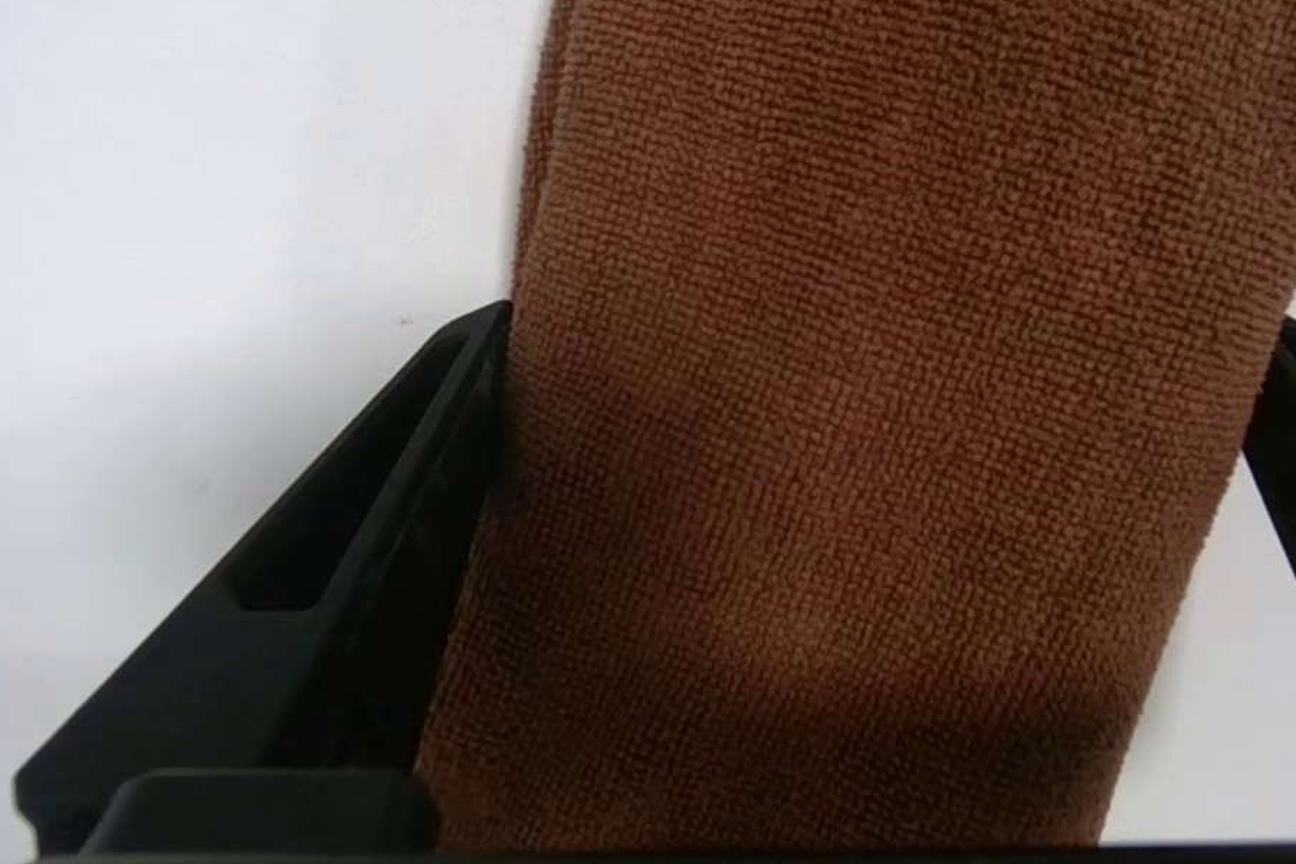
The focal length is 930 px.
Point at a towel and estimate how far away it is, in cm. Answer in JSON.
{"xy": [974, 75], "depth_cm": 8.8}
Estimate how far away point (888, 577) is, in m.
0.097
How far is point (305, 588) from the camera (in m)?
0.079
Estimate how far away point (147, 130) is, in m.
0.145
